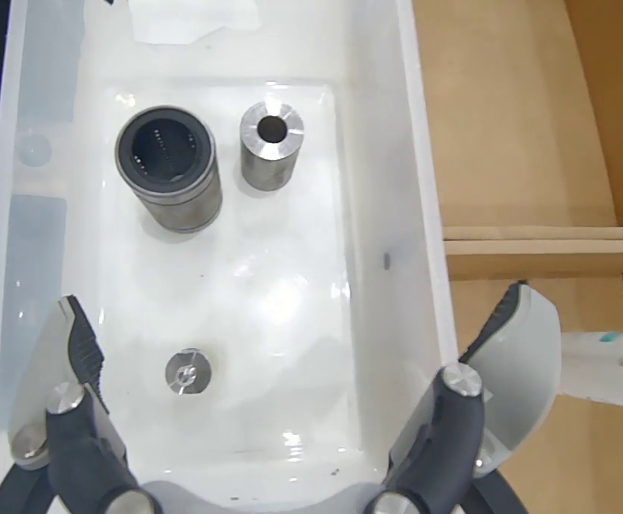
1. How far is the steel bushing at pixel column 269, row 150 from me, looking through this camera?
About 20.8 cm
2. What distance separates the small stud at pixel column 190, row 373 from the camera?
About 18.9 cm
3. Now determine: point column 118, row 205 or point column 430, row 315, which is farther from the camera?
Point column 118, row 205
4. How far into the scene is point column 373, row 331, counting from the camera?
About 22.9 cm
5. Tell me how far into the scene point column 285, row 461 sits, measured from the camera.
About 22.4 cm
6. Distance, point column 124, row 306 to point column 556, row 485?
About 32.3 cm
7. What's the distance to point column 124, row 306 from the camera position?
About 22.4 cm
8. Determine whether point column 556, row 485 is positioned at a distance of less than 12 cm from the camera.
No
